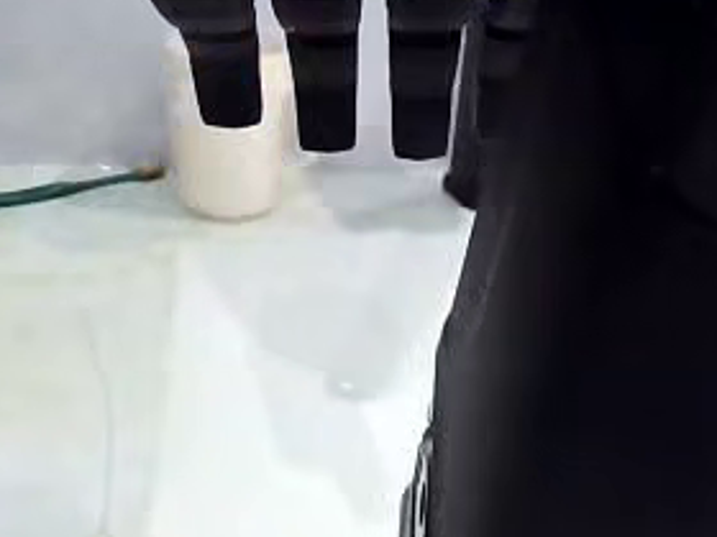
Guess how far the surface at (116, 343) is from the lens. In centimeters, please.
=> 45.3
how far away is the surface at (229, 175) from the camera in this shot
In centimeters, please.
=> 54.4
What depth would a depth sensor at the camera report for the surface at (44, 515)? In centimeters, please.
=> 35.0
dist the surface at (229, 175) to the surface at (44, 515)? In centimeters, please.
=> 25.9
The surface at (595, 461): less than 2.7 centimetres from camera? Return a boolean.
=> false
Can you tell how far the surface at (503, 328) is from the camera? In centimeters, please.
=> 6.2
